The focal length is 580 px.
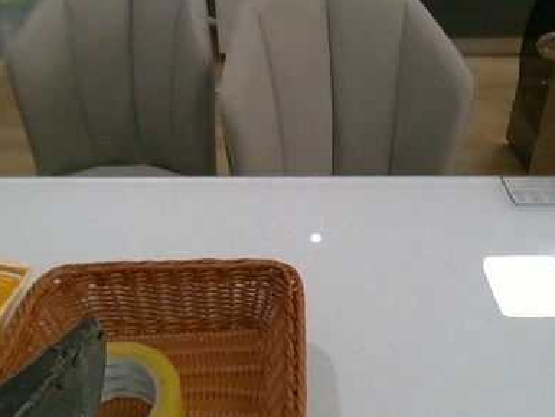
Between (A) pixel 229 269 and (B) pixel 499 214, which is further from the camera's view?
(B) pixel 499 214

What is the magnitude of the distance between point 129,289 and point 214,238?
0.193 metres

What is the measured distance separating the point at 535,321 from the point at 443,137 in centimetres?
47.6

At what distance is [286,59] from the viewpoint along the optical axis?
41.02 inches

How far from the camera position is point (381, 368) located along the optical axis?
20.61 inches

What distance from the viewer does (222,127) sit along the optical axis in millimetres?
1013

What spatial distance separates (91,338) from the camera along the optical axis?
0.093 metres

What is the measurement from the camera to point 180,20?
3.856ft

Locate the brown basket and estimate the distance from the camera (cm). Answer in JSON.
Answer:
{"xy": [268, 406], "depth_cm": 46.6}

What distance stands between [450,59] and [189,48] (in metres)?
0.520

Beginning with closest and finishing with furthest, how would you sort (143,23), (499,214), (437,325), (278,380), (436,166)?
(278,380) → (437,325) → (499,214) → (436,166) → (143,23)

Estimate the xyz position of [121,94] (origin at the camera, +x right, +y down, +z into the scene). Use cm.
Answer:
(-35.4, -25.9, 131.9)

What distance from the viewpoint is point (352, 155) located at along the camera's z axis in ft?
3.581

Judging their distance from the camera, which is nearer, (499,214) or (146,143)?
(499,214)

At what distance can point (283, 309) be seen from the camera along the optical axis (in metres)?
0.505

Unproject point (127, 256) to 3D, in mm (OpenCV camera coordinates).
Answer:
(-177, 56, 685)

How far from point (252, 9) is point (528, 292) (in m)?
0.685

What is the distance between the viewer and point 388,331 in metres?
0.566
